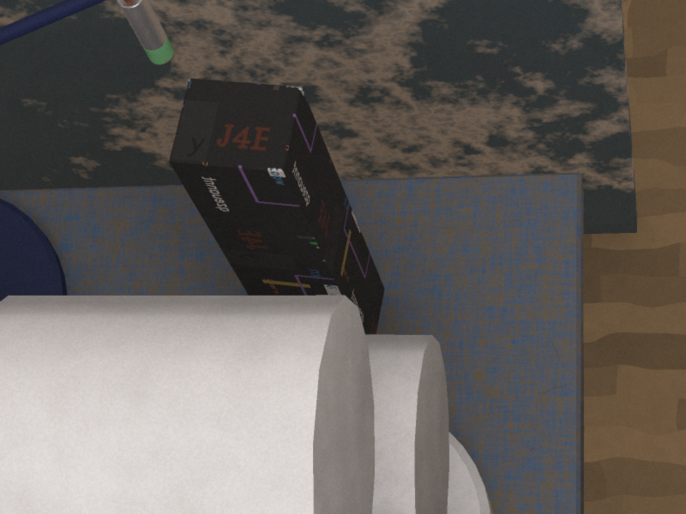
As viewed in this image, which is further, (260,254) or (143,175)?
(143,175)

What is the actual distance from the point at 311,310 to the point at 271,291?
0.30 m

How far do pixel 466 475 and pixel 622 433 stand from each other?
0.80 m

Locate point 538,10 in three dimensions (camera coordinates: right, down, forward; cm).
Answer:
(14.1, -17.8, 129.6)

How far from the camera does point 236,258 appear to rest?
0.77 m

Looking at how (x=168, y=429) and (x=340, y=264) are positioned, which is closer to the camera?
(x=168, y=429)

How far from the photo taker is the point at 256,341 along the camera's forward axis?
493 mm

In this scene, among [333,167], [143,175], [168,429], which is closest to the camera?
[168,429]

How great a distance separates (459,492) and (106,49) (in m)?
0.68

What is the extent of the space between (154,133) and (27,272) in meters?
0.61

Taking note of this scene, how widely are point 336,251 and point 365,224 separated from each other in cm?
12.2

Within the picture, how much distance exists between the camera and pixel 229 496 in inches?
18.82

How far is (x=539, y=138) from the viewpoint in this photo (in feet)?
4.85

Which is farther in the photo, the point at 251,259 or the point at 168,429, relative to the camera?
the point at 251,259

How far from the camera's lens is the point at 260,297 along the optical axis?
520 mm

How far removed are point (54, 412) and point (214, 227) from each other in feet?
0.86

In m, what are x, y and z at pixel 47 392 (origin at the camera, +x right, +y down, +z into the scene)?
(-0.081, 0.037, 0.493)

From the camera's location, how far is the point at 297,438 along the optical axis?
47.5cm

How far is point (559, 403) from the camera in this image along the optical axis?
840 millimetres

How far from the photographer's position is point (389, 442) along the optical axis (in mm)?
648

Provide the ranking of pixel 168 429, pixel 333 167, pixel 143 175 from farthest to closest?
pixel 143 175 > pixel 333 167 > pixel 168 429

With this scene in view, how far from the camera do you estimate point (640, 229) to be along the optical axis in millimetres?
1642

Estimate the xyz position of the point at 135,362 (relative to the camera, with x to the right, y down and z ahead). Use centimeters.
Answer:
(-5.7, 2.9, 49.3)
